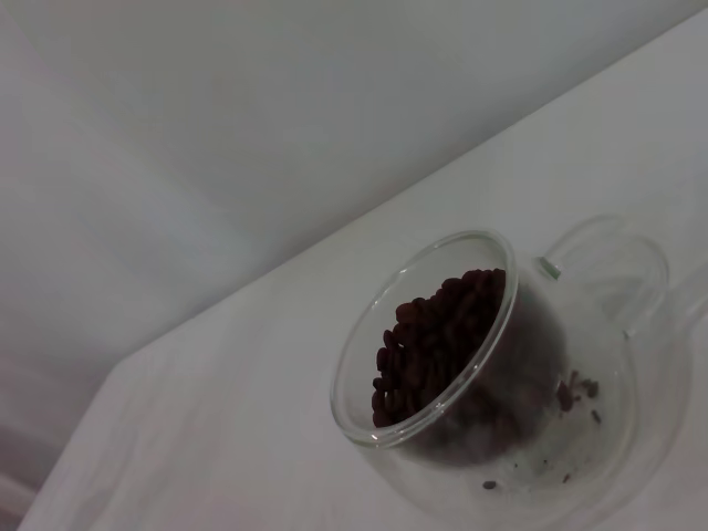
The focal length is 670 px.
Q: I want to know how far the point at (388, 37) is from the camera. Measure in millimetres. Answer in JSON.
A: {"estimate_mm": 442}
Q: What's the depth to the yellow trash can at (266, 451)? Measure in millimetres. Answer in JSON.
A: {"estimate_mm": null}
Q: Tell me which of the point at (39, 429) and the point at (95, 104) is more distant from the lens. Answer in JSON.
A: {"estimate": "point at (39, 429)"}
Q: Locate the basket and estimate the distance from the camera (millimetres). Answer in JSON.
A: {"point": null, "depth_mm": null}
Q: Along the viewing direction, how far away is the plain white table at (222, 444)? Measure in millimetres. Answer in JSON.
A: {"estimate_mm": 477}
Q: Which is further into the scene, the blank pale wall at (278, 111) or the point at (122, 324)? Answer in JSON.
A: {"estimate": "point at (122, 324)"}
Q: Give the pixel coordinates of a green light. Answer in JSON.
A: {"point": null}
